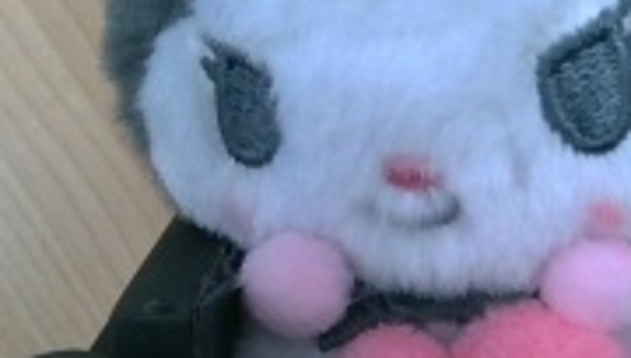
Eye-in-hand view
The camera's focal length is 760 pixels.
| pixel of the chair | Chair not found |
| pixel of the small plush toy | (443, 128) |
